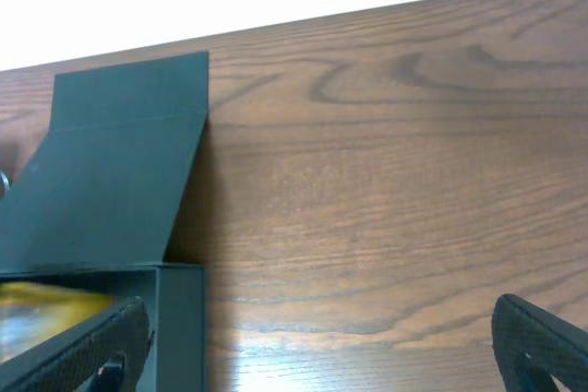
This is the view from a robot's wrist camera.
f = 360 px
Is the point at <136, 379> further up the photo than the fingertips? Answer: No.
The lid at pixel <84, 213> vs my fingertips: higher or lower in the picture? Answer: In the picture, the lid at pixel <84, 213> appears higher than the fingertips.
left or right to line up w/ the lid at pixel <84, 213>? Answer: Looks like left.
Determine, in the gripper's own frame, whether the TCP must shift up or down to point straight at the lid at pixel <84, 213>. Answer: Move down.
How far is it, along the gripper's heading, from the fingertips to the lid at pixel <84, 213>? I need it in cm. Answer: Approximately 21.6 centimeters.
